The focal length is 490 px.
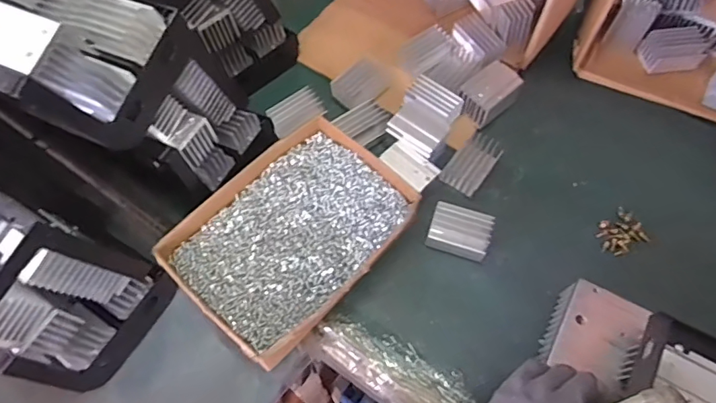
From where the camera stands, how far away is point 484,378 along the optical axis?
427 millimetres

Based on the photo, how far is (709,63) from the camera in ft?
1.840

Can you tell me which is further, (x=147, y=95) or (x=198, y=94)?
(x=198, y=94)

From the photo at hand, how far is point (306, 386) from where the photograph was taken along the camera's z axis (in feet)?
2.391

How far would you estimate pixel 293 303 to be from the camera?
0.429 m

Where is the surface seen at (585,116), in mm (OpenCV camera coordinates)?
(248, -92, 537)

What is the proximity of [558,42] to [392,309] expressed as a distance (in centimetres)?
36.3

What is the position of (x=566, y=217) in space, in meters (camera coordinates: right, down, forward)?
(0.209, 0.016, 0.492)

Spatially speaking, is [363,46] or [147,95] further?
[363,46]

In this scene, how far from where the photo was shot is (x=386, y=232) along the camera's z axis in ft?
1.491

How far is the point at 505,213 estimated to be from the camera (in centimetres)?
49.3

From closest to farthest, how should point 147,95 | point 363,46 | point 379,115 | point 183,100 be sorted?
point 147,95 → point 183,100 → point 379,115 → point 363,46

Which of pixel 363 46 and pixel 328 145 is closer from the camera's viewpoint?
pixel 328 145

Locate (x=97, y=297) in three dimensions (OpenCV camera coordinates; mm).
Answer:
(-205, 76, 387)

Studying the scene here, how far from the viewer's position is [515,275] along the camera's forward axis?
0.469m

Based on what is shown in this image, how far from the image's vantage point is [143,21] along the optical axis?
357 mm

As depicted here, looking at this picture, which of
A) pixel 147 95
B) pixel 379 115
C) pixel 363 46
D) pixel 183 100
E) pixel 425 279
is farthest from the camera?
pixel 363 46

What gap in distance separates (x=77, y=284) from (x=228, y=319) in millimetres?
119

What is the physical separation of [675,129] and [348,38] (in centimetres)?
37.8

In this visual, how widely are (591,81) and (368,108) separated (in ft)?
0.852

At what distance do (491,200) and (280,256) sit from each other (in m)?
0.218

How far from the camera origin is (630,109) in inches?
21.24

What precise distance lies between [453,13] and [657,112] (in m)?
0.255
